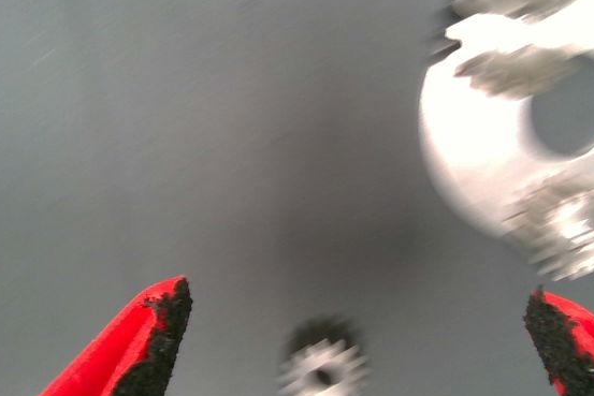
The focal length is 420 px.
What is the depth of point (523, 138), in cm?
20.5
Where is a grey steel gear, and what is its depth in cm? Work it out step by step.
Pixel: (324, 375)
Edges: (285, 395), (364, 356)
Apparent size = sqrt((364 - 285)^2 + (395 - 356)^2) = 88 px
Actual size: about 5.3 cm
Distance from the camera = focal length * actual size / apparent size = 420 * 5.3 / 88 = 25.3 cm
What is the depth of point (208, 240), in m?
0.217
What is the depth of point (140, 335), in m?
0.077
